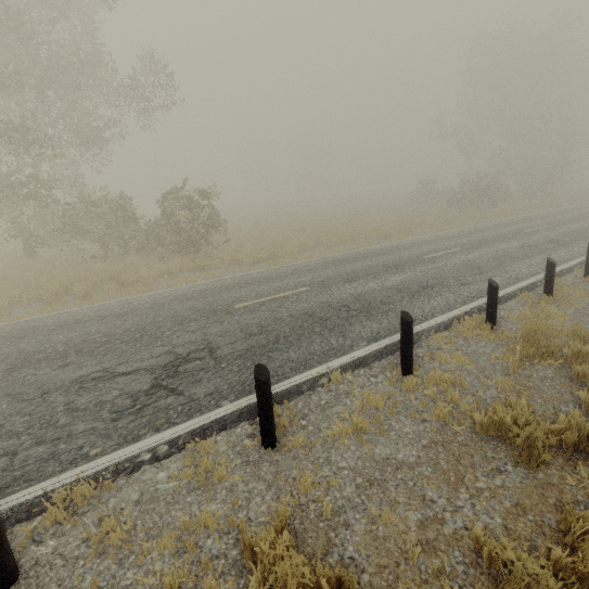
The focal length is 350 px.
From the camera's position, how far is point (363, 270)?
11233 mm

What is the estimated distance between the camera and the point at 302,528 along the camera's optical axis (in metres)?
3.39

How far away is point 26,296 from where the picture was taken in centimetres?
1174

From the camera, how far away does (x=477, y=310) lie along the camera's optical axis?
779 centimetres

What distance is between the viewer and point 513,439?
163 inches

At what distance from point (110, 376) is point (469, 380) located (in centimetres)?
577

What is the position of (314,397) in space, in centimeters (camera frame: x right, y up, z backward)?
(30, -152, -529)

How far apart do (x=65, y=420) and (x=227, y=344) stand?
2696 millimetres

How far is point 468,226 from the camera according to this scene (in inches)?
828

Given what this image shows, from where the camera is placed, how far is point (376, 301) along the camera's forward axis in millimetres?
8481

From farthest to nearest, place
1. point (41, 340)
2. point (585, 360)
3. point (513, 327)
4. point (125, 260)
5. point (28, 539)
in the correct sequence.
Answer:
point (125, 260)
point (41, 340)
point (513, 327)
point (585, 360)
point (28, 539)

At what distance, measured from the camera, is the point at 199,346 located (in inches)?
265

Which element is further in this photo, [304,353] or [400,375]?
[304,353]

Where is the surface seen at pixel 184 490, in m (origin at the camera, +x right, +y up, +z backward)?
(-1.17, -2.10, -3.92)

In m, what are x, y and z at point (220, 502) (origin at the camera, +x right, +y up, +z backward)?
(-0.75, -2.13, -3.74)

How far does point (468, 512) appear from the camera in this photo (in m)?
3.39

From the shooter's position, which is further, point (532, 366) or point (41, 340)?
point (41, 340)

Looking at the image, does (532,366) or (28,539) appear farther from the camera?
(532,366)

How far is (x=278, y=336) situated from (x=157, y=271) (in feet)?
29.3

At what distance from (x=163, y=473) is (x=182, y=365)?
86.3 inches

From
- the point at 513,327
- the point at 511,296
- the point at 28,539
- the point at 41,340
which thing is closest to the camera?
the point at 28,539
